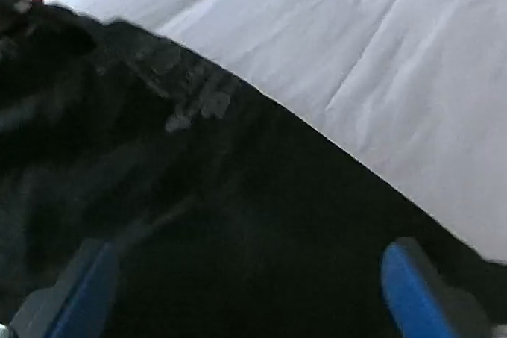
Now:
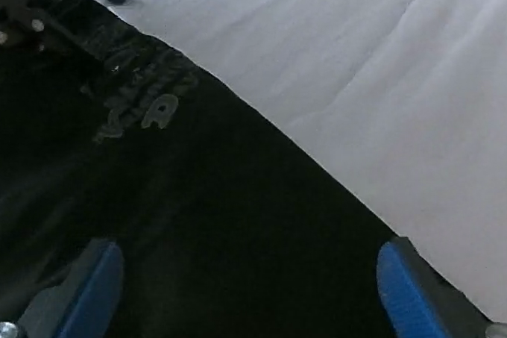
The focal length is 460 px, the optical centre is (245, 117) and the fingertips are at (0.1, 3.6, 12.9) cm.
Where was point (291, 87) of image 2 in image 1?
[295, 98]
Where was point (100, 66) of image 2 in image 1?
[151, 67]
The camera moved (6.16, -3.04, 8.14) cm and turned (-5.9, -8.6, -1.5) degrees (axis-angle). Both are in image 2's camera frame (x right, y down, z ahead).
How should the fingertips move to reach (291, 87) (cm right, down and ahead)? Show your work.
Same point in image 1: (295, 98)
Lens distortion: small
With the camera's turn undone = (295, 98) rotated by (5.9, 8.6, 1.5) degrees = (369, 51)
Parallax in x = 369 − 291 = 78 px
Pixels from centre = 369 − 245 = 124 px
Depth = (focal length × move right − pixels from centre × move ahead) / parallax = (460 × 6.16 − 124 × 8.14) / 78 = (2833.6 − 1009.36) / 78 = 1824.24 / 78 = 23.4 cm
Right of the camera = (x − centre x) × depth / focal length = (291 − 245) × 23.4 / 460 = 2.3 cm
Down from the camera = (y − centre y) × depth / focal length = (87 − 117) × 23.4 / 460 = -1.5 cm
From the fingertips = (right, down, depth) − fingertips = (2.3, -1.5, 23.4) − (0.1, 3.6, 12.9) = (2.2, -5.1, 10.5) cm
Between the fingers? no
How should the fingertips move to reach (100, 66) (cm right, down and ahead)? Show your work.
Same point in image 1: (151, 67)
Lens distortion: small
With the camera's turn undone = (151, 67) rotated by (5.9, 8.6, 1.5) degrees = (222, 18)
Parallax in x = 222 − 100 = 122 px
Pixels from centre = 222 − 245 = -23 px
Depth = (focal length × move right − pixels from centre × move ahead) / parallax = (460 × 6.16 − (-23) × 8.14) / 122 = (2833.6 − (-187.22)) / 122 = 3020.82 / 122 = 24.8 cm
Right of the camera ≈ -8.1 cm
Down from the camera ≈ -2.9 cm
From the fingertips = (right, down, depth) − fingertips = (-8.1, -2.9, 24.8) − (0.1, 3.6, 12.9) = (-8.2, -6.5, 11.9) cm
Between the fingers? no
